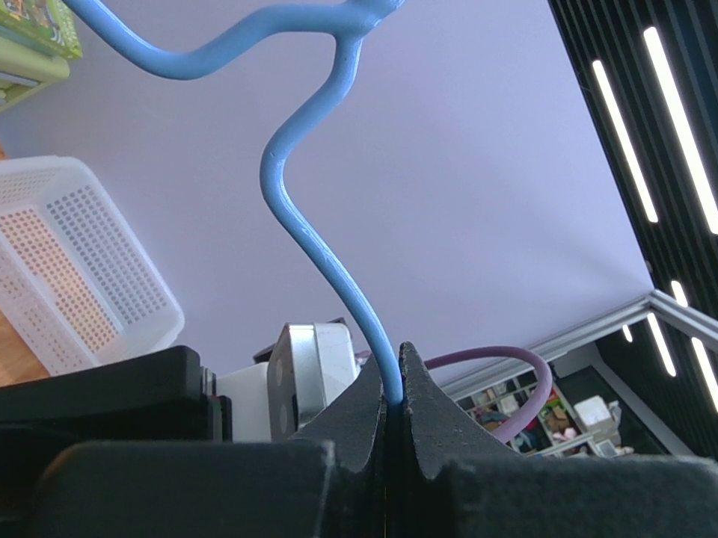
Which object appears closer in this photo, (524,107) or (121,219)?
(524,107)

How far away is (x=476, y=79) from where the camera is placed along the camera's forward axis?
810mm

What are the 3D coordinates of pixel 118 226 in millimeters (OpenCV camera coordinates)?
(-430, -77, 906)

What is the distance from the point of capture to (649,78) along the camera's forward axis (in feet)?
9.176

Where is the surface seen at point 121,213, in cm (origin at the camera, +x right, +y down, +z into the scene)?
(-42.8, -10.1, 91.3)

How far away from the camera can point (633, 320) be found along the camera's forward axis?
0.845 metres

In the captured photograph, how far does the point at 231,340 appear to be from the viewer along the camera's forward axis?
948mm

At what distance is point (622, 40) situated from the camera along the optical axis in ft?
9.511

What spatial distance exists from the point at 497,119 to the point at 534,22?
16.4 cm

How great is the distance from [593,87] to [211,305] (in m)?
3.538

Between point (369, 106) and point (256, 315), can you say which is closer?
point (369, 106)

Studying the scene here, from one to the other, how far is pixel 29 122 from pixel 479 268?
0.834 metres

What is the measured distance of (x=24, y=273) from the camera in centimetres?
66.0

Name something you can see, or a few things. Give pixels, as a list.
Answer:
- hanger (295, 217)

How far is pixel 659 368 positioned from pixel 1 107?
482.6 cm

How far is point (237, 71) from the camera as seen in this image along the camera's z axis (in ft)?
2.765

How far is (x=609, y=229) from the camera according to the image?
84.0 cm

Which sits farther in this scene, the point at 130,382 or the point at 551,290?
the point at 551,290
